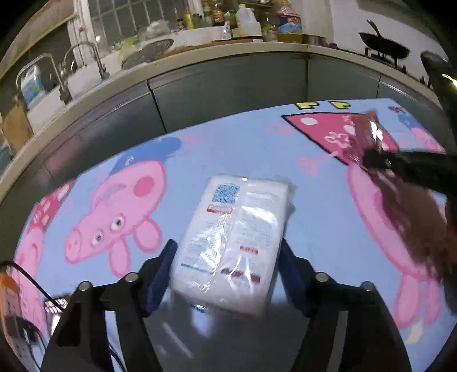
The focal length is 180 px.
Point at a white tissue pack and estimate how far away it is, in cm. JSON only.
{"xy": [233, 243], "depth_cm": 10.3}
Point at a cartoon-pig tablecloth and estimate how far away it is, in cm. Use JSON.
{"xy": [234, 149], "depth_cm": 21.0}
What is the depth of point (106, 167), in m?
0.249
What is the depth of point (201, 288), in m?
0.089
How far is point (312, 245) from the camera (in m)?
0.121
